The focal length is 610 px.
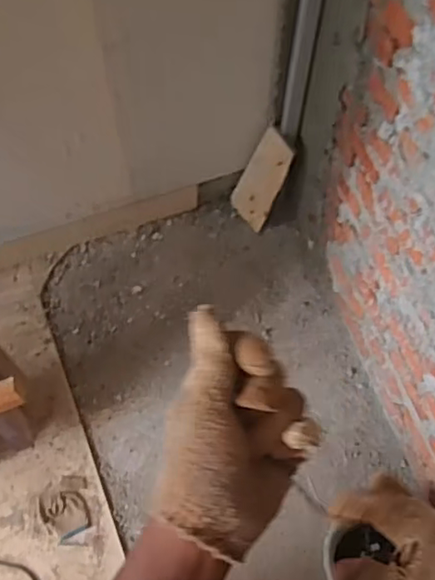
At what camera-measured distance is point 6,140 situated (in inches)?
55.98

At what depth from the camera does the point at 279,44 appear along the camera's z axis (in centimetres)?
142.2

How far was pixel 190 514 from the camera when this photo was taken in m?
0.342

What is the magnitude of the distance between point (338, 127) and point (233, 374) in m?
1.101

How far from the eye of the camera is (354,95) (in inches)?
50.03

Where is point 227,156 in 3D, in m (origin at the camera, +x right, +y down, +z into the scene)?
(0.028, -0.322, 1.663)

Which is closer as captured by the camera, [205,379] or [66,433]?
[205,379]

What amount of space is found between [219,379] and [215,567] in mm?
118

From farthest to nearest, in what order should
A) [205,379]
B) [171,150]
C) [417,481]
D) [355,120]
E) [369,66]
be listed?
[171,150] > [417,481] > [355,120] > [369,66] > [205,379]

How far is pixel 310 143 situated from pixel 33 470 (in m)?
1.044

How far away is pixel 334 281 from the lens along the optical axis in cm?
166.3

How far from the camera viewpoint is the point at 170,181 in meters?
1.698

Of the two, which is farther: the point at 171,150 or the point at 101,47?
the point at 171,150

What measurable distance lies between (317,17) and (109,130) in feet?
1.586

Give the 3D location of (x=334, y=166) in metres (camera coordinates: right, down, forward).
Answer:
(0.267, -0.264, 1.459)

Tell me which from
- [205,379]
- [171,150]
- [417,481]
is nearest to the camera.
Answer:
[205,379]

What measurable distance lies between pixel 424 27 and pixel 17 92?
787mm

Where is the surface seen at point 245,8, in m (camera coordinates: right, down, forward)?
(0.058, -0.523, 1.327)

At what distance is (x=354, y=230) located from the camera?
146.0cm

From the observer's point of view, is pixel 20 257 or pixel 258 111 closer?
pixel 258 111

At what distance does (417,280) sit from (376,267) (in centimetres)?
18.1

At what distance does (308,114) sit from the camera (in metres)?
1.503

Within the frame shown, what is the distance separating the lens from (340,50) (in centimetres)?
126.8
